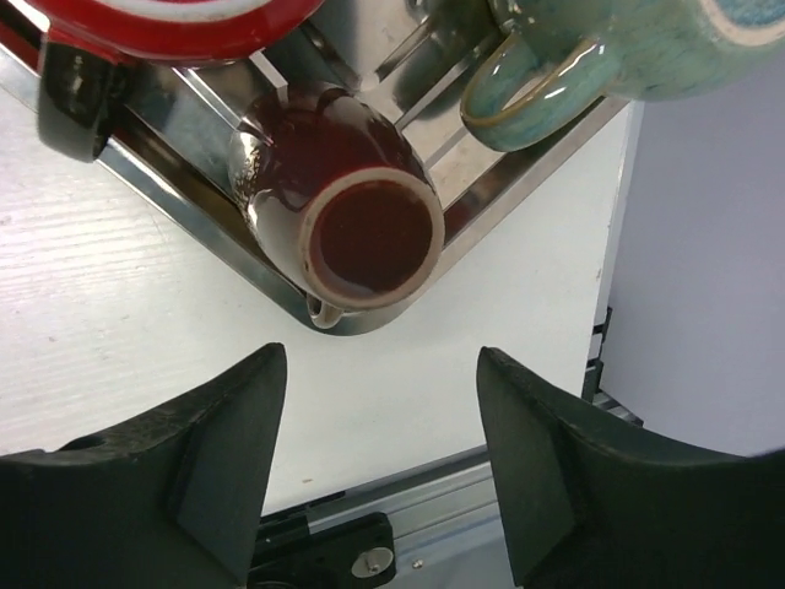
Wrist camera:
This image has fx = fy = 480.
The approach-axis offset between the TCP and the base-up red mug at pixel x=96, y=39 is 2.1cm.
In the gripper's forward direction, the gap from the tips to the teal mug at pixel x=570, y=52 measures 7.6cm.
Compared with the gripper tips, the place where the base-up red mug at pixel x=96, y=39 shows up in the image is higher.
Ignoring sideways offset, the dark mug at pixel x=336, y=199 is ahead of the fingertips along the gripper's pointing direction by 1.4cm.
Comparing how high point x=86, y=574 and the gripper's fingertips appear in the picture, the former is lower.
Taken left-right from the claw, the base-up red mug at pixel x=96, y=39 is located 5.8cm left.
